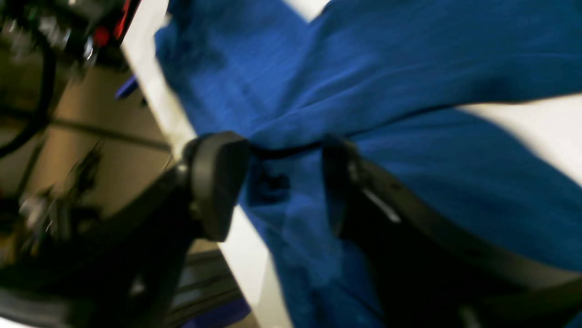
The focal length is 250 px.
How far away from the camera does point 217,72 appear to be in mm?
254

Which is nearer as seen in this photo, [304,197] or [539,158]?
[539,158]

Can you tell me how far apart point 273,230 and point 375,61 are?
0.13m

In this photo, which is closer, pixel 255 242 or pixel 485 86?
pixel 485 86

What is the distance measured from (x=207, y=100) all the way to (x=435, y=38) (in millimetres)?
203

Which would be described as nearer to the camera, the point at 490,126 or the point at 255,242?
the point at 490,126

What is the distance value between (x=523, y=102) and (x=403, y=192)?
0.10 metres

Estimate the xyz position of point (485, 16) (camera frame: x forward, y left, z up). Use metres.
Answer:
(0.132, -0.105, 0.079)

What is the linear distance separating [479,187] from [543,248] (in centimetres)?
3.5

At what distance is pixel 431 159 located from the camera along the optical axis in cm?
13.8

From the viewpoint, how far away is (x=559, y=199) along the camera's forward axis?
108 mm

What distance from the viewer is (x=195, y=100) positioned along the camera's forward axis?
0.27 m

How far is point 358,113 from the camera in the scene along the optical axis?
0.16m

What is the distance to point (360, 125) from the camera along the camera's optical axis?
0.16 m

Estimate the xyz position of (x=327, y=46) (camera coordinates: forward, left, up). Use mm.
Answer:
(183, -28, 87)

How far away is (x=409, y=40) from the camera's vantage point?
0.506ft

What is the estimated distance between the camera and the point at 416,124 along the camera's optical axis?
144mm

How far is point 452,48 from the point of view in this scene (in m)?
0.14

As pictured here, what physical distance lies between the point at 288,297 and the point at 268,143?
0.358ft

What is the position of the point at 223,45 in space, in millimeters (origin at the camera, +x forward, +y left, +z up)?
(253, 68, 121)

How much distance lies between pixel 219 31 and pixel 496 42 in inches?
9.18
